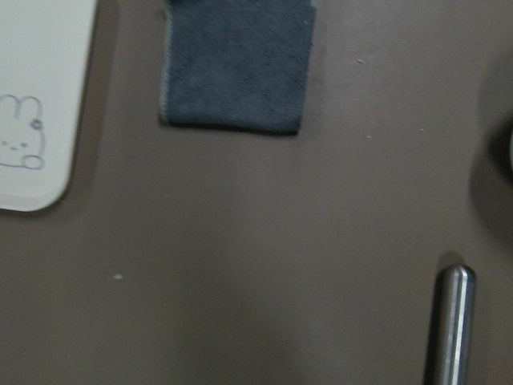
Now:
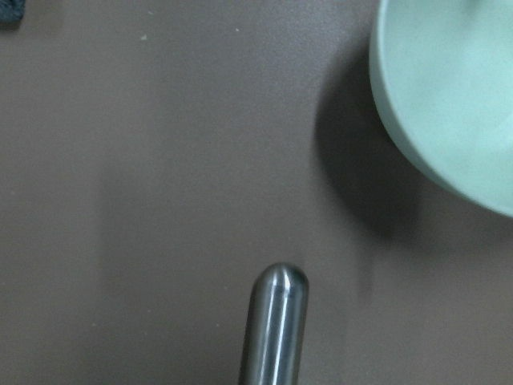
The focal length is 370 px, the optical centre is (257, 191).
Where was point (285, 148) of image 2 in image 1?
[452, 194]
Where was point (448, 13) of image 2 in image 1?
out of view
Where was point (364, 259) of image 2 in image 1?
[501, 260]
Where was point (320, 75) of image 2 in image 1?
[472, 150]
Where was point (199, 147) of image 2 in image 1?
[400, 194]
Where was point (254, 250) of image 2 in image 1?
[434, 255]
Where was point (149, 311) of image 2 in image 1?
[372, 292]
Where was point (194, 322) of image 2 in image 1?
[399, 298]
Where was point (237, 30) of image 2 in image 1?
[422, 124]
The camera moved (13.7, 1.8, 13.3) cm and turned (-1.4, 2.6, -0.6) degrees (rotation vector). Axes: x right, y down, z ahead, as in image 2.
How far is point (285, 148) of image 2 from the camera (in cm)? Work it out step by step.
In image 1: (452, 194)
Lens distortion: small
Without the rotation = (452, 194) rotated by (1.4, -2.6, 0.6) degrees = (431, 187)
Disparity in x = 431 - 285 = 146 px
Pixels from centre = 431 - 257 = 174 px
Depth = (focal length * move right - pixels from centre * move ahead) / disparity = (370 * 13.7 - 174 * 13.3) / 146 = (5069 - 2314.2) / 146 = 2754.8 / 146 = 18.9 cm
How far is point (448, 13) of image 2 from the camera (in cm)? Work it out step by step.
In image 1: out of view, so can't triangulate
Estimated depth ≈ 17.8 cm
